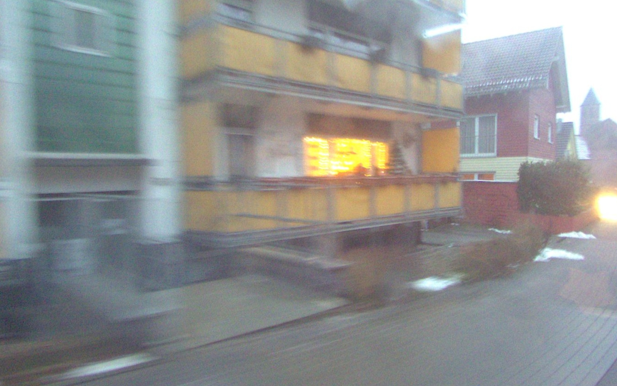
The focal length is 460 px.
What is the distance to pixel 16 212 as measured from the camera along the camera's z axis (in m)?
7.05

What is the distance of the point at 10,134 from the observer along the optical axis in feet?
22.9

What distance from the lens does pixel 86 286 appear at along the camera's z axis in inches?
334

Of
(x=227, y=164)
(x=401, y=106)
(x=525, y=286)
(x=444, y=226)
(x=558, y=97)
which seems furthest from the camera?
(x=558, y=97)

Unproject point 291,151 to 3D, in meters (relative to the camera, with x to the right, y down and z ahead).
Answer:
(-0.45, -1.00, 11.38)

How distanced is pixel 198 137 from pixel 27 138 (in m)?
2.88

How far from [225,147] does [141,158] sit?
8.04 ft

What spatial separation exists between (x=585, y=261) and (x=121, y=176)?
34.2 feet

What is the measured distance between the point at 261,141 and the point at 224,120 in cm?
113

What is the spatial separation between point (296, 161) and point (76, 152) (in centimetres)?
530

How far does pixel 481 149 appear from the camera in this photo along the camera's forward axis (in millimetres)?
23477

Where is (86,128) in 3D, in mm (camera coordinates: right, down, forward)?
(-3968, -1119, 7889)

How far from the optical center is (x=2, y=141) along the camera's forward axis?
6.92 meters

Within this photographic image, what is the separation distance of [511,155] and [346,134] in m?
12.9

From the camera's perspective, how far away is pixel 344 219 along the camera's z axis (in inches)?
412

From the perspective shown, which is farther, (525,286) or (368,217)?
(368,217)

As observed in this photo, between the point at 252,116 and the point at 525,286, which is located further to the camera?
the point at 252,116

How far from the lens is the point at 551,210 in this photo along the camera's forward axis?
770 inches

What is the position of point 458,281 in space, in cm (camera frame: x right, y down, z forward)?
(242, 138, 763)

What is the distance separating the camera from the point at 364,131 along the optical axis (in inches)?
526

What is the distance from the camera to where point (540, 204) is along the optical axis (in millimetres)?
19924

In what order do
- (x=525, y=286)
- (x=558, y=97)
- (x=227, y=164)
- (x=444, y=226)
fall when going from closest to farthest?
(x=525, y=286)
(x=227, y=164)
(x=444, y=226)
(x=558, y=97)

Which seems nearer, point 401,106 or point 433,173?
point 401,106
